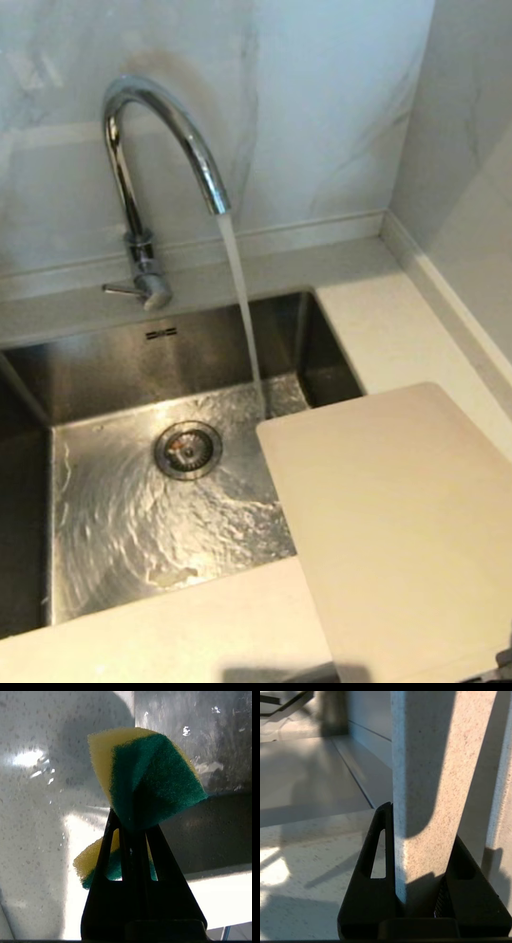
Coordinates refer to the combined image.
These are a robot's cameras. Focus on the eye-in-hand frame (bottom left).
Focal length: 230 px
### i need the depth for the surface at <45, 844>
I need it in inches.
8.7 in.

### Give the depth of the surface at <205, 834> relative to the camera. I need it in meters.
Close to 0.376 m.

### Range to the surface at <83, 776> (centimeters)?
20.2 cm or so.

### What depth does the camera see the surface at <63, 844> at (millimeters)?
It's roughly 226 mm from the lens.

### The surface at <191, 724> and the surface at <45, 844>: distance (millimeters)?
345 mm

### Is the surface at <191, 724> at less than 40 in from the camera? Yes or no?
yes

